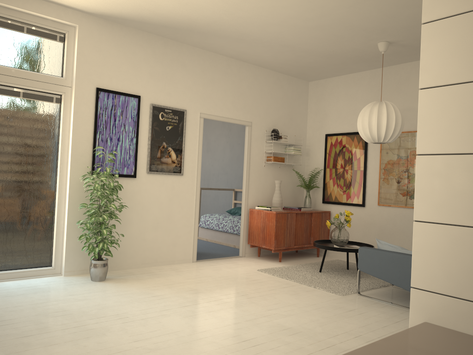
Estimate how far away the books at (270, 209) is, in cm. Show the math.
Edge pixels: (255, 208), (282, 209)
Actual size ~ 39.9 cm
Size in the image = sqrt((282 - 255)**2 + (209 - 208)**2) = 27 px
Focal length ~ 410 px
Depth = focal length * actual size / size in the image = 410 * 39.9 / 27 = 605.9 cm
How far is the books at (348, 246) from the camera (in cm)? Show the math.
Edge pixels: (333, 245), (359, 247)
Actual size ~ 32.4 cm
Size in the image = sqrt((359 - 333)**2 + (247 - 245)**2) = 26 px
Depth = focal length * actual size / size in the image = 410 * 32.4 / 26 = 510.9 cm
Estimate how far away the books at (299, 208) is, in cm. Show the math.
Edge pixels: (283, 207), (311, 209)
Actual size ~ 44.9 cm
Size in the image = sqrt((311 - 283)**2 + (209 - 207)**2) = 28 px
Depth = focal length * actual size / size in the image = 410 * 44.9 / 28 = 657.5 cm
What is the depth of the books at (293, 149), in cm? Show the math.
Edge pixels: (285, 148), (301, 148)
Actual size ~ 26.0 cm
Size in the image = 301 - 285 = 16 px
Depth = focal length * actual size / size in the image = 410 * 26.0 / 16 = 666.2 cm
